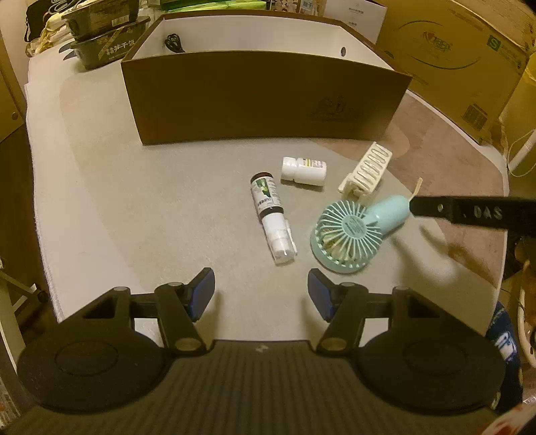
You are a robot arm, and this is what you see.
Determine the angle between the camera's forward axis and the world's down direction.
about 32 degrees

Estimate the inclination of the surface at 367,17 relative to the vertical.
about 1 degree

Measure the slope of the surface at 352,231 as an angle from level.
about 1 degree

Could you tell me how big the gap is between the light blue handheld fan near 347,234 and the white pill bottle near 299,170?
about 3.8 cm

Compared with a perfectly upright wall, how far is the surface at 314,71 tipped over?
about 1 degree

